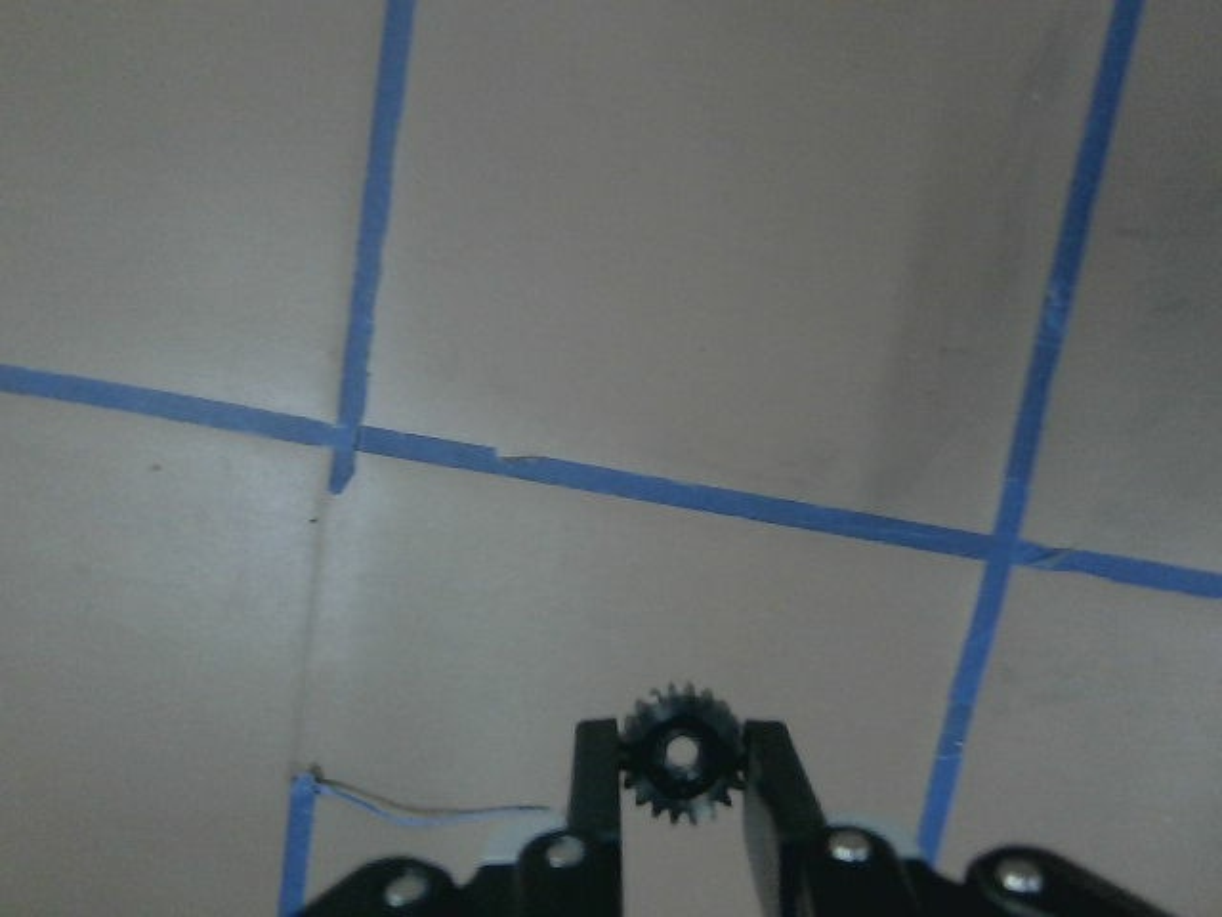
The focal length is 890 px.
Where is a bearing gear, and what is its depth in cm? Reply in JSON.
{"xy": [680, 736], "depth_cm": 14.9}
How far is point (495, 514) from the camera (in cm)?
33.4
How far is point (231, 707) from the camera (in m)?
0.35
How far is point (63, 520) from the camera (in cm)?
33.7
